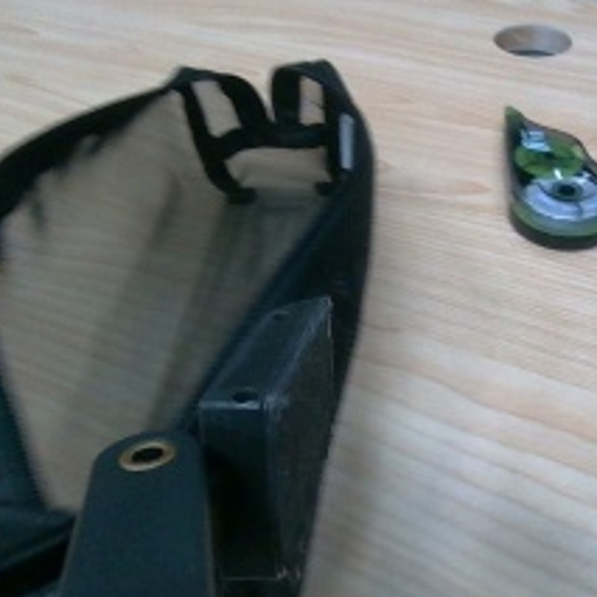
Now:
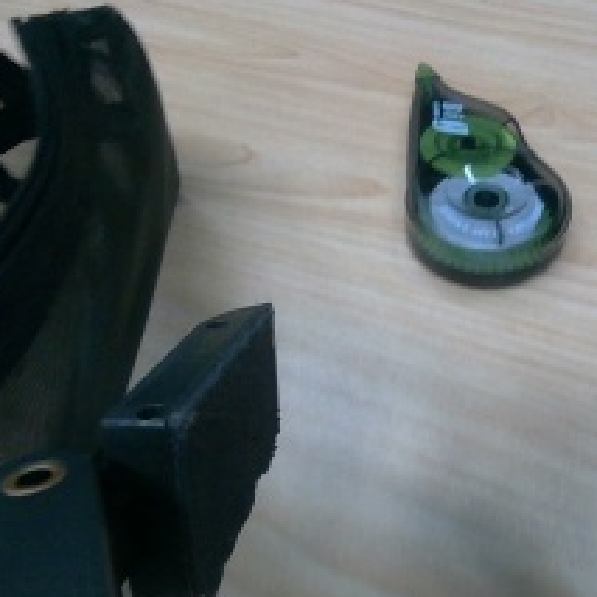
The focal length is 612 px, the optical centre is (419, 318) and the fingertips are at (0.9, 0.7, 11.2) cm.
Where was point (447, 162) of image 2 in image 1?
[535, 167]
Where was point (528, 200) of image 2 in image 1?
[596, 190]
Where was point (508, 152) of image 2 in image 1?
[579, 161]
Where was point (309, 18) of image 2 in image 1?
[414, 76]
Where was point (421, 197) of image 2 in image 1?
[520, 189]
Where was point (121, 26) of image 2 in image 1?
[331, 72]
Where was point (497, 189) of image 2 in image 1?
[573, 184]
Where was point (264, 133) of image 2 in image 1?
[395, 153]
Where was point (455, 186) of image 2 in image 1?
[544, 181]
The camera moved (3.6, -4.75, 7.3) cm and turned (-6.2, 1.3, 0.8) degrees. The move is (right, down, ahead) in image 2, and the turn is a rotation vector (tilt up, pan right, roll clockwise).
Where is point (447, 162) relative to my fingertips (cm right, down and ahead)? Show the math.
Match in image 1: (535, 167)
Lens distortion: small
Corrected for the turn = (535, 167) rotated by (6.2, -1.3, -0.8) degrees = (522, 94)
Disparity in x = 522 - 447 = 75 px
Pixels from centre = 522 - 419 = 103 px
Depth = (focal length * move right - pixels from centre * move ahead) / disparity = (612 * 3.6 - 103 * 7.3) / 75 = (2203.2 - 751.9) / 75 = 1451.3 / 75 = 19.4 cm
Right of the camera = (x - centre x) * depth / focal length = (447 - 419) * 19.4 / 612 = 0.9 cm
Down from the camera = (y - centre y) * depth / focal length = (162 - 318) * 19.4 / 612 = -4.9 cm
From the fingertips = (right, down, depth) - fingertips = (0.9, -4.9, 19.4) - (0.9, 0.7, 11.2) = (0.0, -5.6, 8.2) cm
Between the fingers? no
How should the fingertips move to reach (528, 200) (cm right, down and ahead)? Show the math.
Match in image 1: (596, 190)
Lens distortion: small
Corrected for the turn = (596, 190) rotated by (6.2, -1.3, -0.8) degrees = (584, 118)
Disparity in y = 118 - 200 = -82 px
Pixels from centre = 118 - 318 = -200 px
Depth = (focal length * move down - pixels from centre * move ahead) / disparity = (612 * (-4.75) - (-200) * 7.3) / (-82) = (-2907 - (-1460)) / (-82) = -1447 / (-82) = 17.6 cm
Right of the camera = (x - centre x) * depth / focal length = (528 - 419) * 17.6 / 612 = 3.1 cm
Down from the camera = (y - centre y) * depth / focal length = (200 - 318) * 17.6 / 612 = -3.4 cm
From the fingertips = (right, down, depth) - fingertips = (3.1, -3.4, 17.6) - (0.9, 0.7, 11.2) = (2.2, -4.1, 6.4) cm
Between the fingers? no
